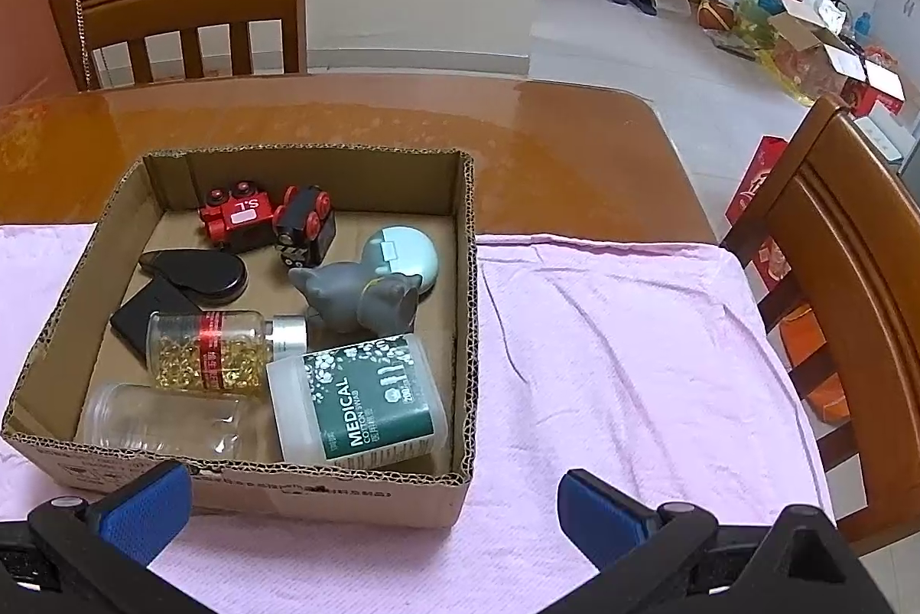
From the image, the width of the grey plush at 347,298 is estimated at 4.1 centimetres.
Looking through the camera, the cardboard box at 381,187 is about 41.5 centimetres away.
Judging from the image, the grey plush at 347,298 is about 6.7 centimetres long.
